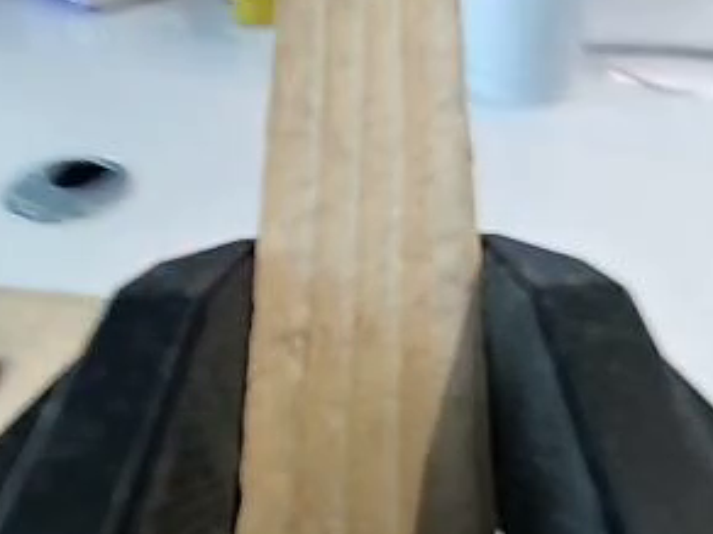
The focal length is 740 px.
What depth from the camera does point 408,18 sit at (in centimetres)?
11.2

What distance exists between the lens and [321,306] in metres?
0.089

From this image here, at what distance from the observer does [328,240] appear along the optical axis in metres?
0.094

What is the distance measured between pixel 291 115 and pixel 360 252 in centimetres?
2.5

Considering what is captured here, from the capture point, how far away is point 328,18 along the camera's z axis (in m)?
0.113

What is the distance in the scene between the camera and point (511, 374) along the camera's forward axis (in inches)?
3.01

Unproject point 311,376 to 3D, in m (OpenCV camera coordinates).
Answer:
(-0.005, 0.012, 0.085)

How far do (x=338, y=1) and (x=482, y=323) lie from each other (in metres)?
0.058

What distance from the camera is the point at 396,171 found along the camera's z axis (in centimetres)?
9.8

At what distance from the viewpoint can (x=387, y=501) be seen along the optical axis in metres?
0.079

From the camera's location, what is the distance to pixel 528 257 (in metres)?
0.084

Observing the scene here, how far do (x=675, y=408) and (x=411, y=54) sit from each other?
6.6 centimetres

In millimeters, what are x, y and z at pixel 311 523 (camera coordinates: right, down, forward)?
(-5, 27, 78)
